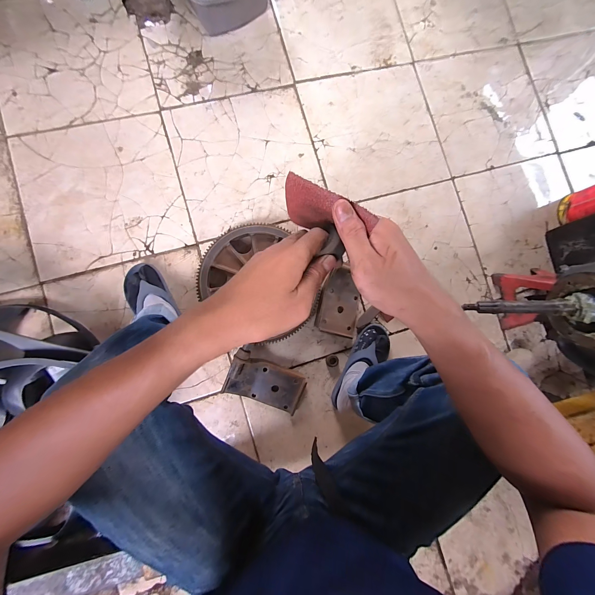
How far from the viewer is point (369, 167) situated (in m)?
0.775

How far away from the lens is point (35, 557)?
0.535m

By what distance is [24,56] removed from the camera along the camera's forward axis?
693 mm

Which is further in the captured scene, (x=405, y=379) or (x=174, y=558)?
(x=405, y=379)

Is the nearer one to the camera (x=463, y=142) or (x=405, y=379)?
(x=405, y=379)

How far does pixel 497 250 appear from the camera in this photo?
0.796m

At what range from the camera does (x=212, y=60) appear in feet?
2.476

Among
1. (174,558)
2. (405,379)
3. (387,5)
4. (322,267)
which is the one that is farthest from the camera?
(387,5)

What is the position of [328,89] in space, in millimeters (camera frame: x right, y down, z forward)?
(95, -639, 781)

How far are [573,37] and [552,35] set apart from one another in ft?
0.259

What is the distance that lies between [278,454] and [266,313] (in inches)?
24.77

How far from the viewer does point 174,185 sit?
717mm

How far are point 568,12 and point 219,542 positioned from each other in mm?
1758

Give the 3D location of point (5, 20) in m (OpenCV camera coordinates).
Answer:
(-0.803, -0.761, 0.697)

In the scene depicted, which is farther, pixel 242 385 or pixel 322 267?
pixel 242 385

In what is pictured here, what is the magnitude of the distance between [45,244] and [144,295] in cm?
31.3

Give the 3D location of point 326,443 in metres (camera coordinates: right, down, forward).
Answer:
(0.080, 0.393, 0.686)

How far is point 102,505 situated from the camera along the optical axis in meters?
0.219

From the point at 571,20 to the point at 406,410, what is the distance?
4.861ft

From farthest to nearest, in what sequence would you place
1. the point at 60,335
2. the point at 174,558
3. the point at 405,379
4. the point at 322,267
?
the point at 60,335 → the point at 405,379 → the point at 174,558 → the point at 322,267

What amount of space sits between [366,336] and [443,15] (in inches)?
42.78

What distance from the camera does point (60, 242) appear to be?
0.660 m

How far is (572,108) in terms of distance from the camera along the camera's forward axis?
87.9 centimetres
